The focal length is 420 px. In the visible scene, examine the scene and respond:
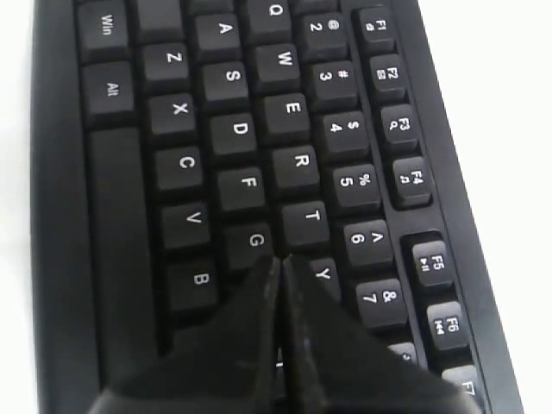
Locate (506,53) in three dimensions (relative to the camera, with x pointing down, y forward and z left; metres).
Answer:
(-0.057, 0.179, -0.096)

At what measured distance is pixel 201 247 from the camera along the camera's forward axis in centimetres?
13.4

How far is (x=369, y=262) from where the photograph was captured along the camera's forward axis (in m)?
0.136

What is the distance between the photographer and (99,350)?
0.128m

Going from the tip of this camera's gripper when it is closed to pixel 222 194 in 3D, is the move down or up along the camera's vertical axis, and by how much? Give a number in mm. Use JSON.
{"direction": "up", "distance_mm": 32}

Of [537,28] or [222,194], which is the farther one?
[537,28]

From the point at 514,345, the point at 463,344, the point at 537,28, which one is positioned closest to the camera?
the point at 463,344

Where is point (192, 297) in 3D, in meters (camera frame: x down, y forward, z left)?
(0.033, 0.130, 0.025)

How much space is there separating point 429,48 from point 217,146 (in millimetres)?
86

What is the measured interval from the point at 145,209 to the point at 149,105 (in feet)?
0.115

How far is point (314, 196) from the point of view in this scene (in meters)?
0.141

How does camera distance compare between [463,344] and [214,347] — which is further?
[463,344]

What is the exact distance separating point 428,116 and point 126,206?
0.107m

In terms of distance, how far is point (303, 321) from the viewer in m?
0.080

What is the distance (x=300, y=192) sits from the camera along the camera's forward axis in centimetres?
14.1

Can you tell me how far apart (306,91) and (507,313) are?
109mm

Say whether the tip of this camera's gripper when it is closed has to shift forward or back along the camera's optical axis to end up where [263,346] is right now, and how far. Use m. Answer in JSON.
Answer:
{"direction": "back", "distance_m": 0.050}

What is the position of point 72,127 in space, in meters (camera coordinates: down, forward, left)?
(-0.021, 0.143, 0.068)

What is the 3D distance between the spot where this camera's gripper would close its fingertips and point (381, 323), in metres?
0.034

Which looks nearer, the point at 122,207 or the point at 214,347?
the point at 214,347

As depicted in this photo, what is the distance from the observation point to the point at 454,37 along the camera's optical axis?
178mm

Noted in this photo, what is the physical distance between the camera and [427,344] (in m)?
0.133

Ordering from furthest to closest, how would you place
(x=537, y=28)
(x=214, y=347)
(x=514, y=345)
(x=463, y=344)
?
(x=537, y=28) > (x=514, y=345) > (x=463, y=344) > (x=214, y=347)

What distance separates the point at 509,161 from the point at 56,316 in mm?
171

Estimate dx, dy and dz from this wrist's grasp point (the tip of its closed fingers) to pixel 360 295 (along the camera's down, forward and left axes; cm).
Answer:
(-0.1, 1.3, -2.5)

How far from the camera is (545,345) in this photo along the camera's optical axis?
15.5cm

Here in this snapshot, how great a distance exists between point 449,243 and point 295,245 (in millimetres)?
51
